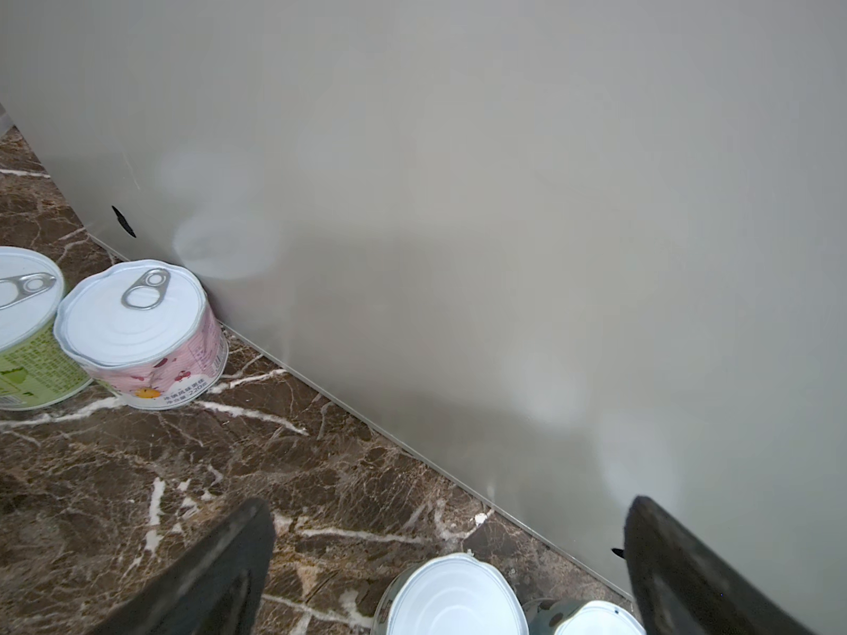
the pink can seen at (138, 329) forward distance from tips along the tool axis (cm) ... 13.0
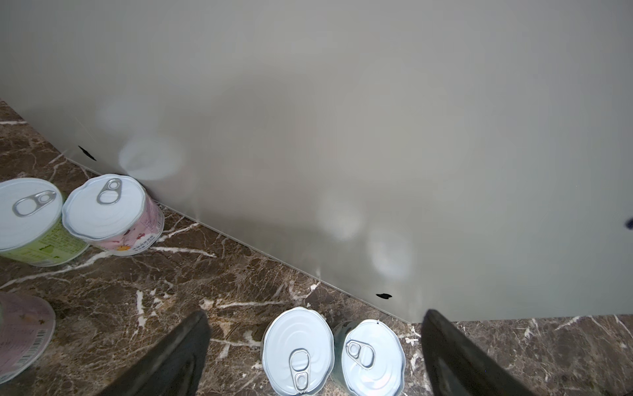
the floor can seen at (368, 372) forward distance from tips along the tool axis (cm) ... 6.8
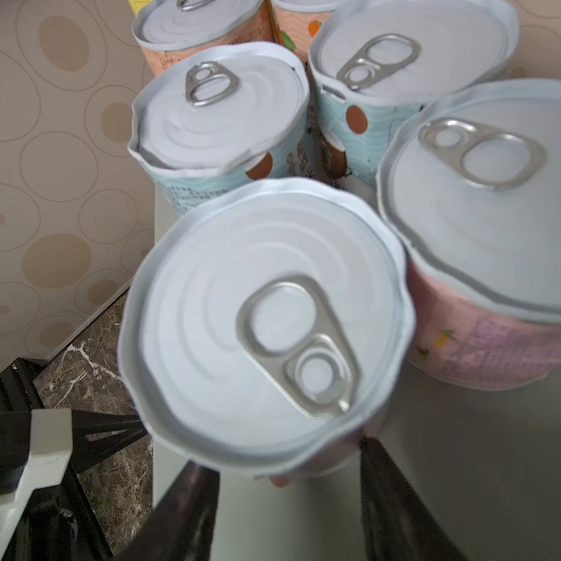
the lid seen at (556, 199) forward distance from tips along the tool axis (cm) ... 1.5
